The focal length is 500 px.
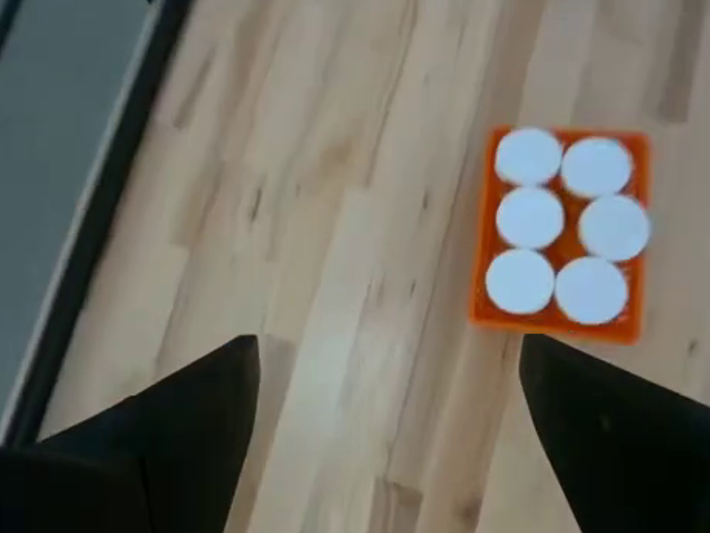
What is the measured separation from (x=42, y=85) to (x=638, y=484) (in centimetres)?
197.7

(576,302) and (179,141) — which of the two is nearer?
(576,302)

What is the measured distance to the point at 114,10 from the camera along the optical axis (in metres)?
1.625

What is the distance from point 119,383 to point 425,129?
1.198 feet

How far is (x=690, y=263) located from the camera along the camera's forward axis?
0.387m

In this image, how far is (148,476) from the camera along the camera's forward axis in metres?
0.060

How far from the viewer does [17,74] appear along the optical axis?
1645mm

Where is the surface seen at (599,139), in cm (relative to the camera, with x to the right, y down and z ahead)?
(17.1, -8.9, 35.1)

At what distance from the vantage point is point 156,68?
51.1 cm

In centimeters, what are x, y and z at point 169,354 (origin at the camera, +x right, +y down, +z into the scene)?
(-17.1, 8.1, 45.5)

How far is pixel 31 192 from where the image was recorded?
5.049 feet

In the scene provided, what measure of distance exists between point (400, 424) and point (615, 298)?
0.615 feet

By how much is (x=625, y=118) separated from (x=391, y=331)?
266 mm

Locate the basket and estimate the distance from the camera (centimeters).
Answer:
[482, 305], 35.9 centimeters

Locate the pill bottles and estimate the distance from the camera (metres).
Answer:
(559, 227), 0.344 metres

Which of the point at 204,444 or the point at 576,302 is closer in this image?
the point at 204,444

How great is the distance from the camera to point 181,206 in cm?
48.4

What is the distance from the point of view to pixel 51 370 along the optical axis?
18.30 inches

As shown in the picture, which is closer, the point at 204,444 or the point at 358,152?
the point at 204,444
